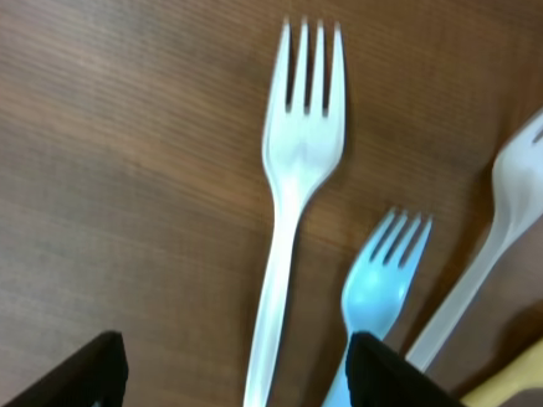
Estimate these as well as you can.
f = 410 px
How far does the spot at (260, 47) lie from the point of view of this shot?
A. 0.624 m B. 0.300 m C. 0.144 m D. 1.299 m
C.
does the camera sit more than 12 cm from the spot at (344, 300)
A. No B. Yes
B.
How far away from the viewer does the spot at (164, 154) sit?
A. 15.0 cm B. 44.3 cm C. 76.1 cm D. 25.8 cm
A.
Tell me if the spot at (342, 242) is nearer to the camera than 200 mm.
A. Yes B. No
A.
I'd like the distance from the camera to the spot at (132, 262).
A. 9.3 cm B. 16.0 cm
B.
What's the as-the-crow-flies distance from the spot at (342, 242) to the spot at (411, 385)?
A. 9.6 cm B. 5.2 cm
A.
